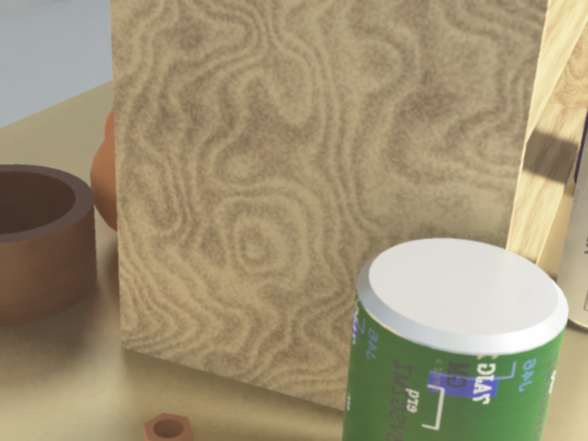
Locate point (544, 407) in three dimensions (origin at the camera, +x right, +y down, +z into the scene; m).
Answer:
(0.087, 0.065, 0.345)

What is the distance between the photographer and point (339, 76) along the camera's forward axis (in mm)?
388

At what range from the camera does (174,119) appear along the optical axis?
0.42 metres

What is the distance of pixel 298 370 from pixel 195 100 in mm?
134

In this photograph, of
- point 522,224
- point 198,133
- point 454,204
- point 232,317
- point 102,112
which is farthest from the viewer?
point 102,112

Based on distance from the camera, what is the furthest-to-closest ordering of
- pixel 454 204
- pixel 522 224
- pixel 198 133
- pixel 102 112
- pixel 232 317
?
pixel 102 112, pixel 522 224, pixel 232 317, pixel 198 133, pixel 454 204

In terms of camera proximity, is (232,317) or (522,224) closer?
(232,317)

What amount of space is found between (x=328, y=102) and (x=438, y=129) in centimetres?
4.6

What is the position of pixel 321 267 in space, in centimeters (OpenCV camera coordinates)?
(1.2, 2.1, 42.8)

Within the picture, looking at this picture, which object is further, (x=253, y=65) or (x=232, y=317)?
(x=232, y=317)

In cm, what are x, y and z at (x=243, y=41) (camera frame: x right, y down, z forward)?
(-2.1, -7.2, 39.7)

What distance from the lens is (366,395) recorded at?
34.6 centimetres

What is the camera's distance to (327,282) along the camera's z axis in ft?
1.41

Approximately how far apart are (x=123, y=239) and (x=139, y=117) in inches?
2.51

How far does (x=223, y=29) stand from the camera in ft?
1.31

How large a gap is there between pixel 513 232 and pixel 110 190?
0.25 m

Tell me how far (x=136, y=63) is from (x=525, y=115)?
0.539 ft

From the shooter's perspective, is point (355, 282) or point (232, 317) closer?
point (355, 282)

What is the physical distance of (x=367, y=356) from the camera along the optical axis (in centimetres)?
34.0

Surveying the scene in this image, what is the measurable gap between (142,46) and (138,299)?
0.415 feet

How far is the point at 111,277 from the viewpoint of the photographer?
550mm

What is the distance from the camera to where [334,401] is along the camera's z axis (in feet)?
1.49

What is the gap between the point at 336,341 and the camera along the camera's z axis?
1.446 feet
